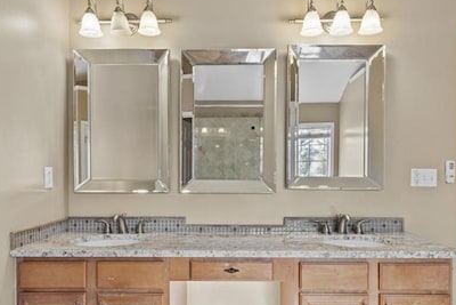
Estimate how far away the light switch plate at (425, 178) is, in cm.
245.5
